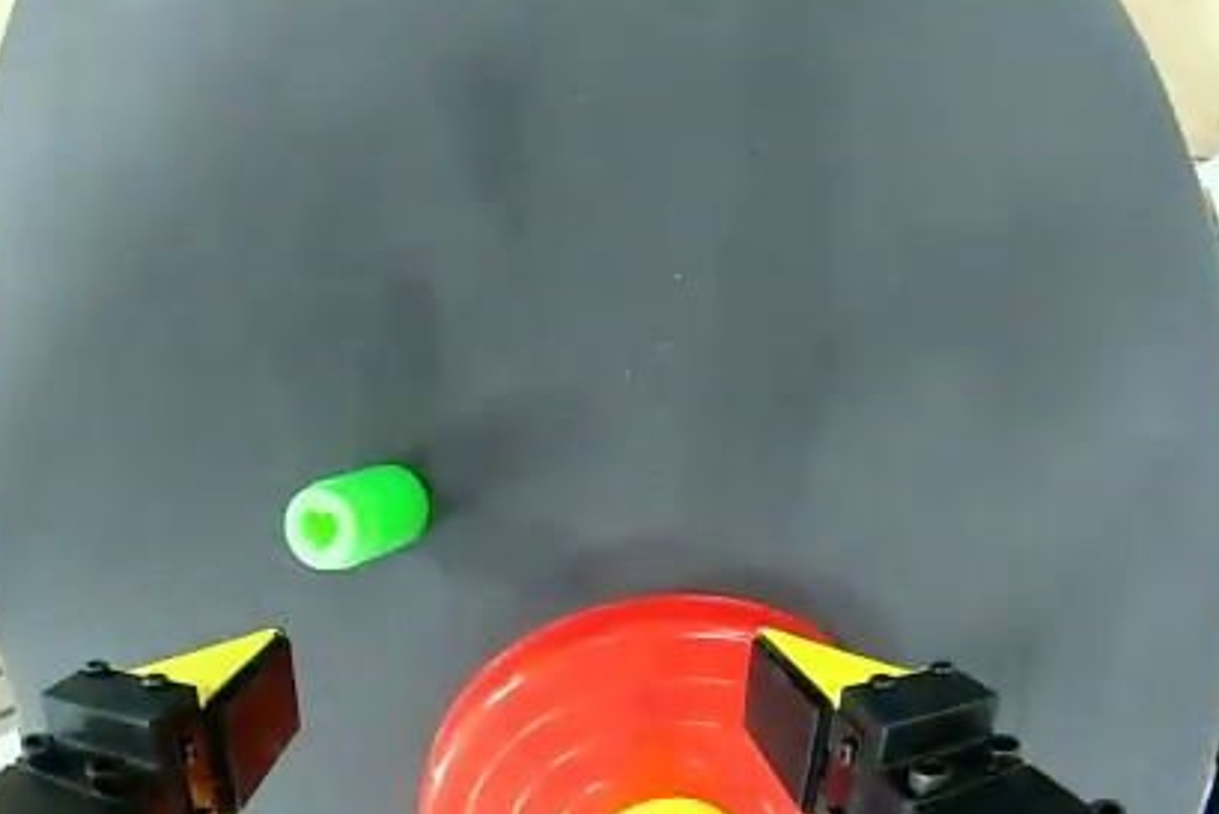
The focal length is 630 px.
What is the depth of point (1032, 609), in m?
0.172
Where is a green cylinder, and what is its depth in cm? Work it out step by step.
Pixel: (356, 517)
Edge pixels: (345, 476), (369, 563)
Apparent size = √((369 − 345)² + (563 − 476)²) = 90 px
Physical size ≈ 2.4 cm
Distance = focal length × physical size ÷ apparent size = 630 × 2.4 ÷ 90 = 16.8 cm
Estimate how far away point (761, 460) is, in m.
0.189
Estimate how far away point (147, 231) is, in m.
0.222
